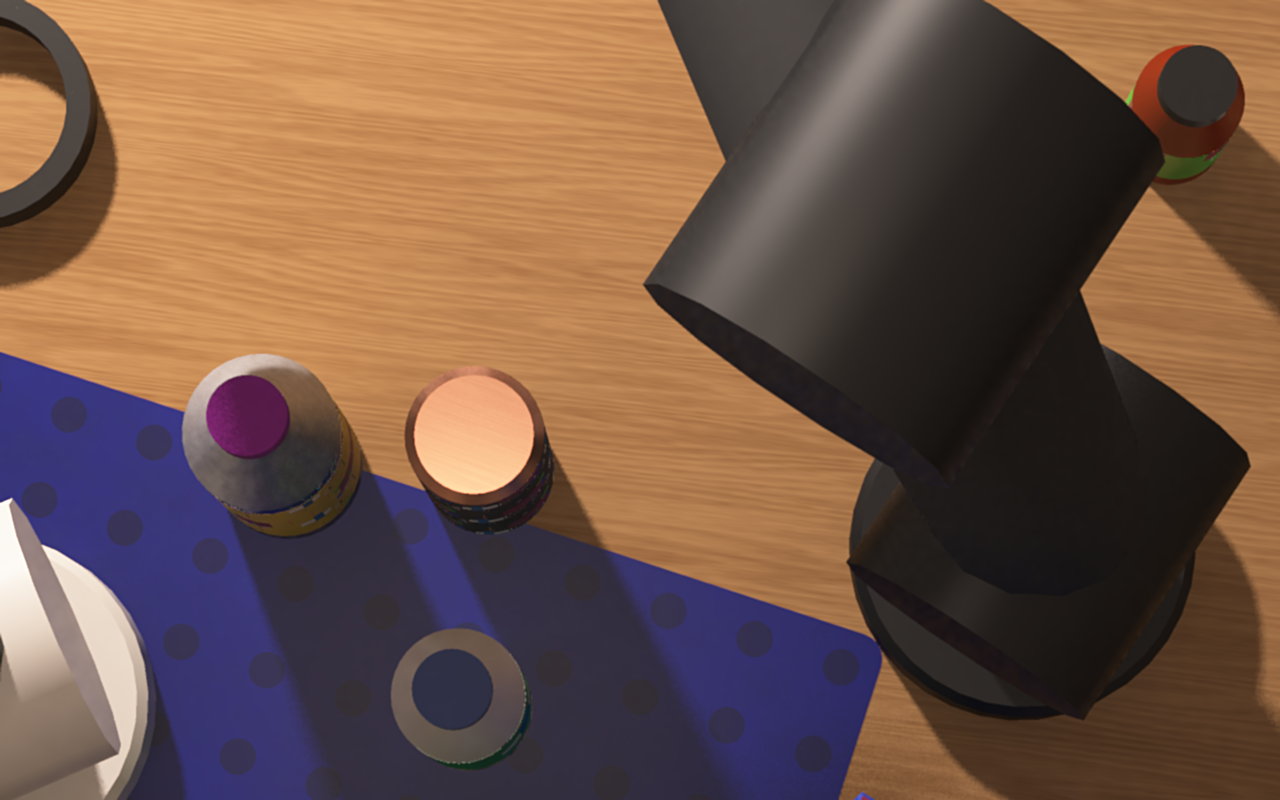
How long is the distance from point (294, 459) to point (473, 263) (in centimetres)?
18.6

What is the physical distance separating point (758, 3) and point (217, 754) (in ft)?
2.009

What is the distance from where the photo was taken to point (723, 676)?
73.17 inches

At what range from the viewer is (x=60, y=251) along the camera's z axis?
1.882 metres

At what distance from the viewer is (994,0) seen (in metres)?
1.890

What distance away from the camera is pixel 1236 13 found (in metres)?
1.888

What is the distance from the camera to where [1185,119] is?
1775mm

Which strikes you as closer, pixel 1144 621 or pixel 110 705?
pixel 1144 621

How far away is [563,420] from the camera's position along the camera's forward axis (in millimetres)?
1872

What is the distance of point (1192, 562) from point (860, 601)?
0.133m

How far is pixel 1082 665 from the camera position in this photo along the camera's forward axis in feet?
5.456

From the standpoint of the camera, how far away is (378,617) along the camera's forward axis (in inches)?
73.34

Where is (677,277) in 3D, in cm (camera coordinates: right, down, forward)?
(1.1, -3.4, 129.0)

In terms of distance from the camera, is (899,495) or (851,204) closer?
(851,204)

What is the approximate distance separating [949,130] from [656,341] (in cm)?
61.2

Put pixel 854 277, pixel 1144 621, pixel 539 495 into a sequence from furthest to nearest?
pixel 539 495 → pixel 1144 621 → pixel 854 277

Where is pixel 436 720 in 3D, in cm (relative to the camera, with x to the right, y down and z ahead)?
(-7.6, 12.0, 171.9)
